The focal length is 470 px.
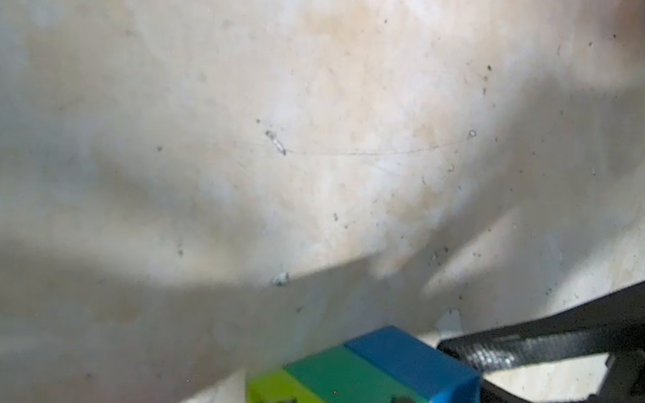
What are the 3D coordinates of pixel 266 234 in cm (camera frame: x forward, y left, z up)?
(11.0, 1.3, -0.7)

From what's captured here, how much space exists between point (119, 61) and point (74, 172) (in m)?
0.02

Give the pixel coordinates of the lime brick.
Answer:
[275, 392]

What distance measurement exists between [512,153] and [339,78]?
8.4 centimetres

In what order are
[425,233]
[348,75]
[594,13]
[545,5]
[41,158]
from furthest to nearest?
[594,13] → [545,5] → [425,233] → [348,75] → [41,158]

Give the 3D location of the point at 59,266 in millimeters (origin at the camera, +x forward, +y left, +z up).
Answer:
(86, 46, -10)

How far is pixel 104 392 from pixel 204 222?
34mm

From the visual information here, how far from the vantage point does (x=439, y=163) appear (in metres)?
0.14

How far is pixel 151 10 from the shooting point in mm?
86

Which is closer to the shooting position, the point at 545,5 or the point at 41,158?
the point at 41,158

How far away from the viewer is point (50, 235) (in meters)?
0.08

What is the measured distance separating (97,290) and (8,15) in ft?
0.15

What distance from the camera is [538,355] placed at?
12.1cm

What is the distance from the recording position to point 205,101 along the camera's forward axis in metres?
0.10

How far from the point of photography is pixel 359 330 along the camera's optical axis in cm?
13.5

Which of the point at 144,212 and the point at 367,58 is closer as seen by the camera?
the point at 144,212

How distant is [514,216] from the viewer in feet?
0.57

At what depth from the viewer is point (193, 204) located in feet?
0.32
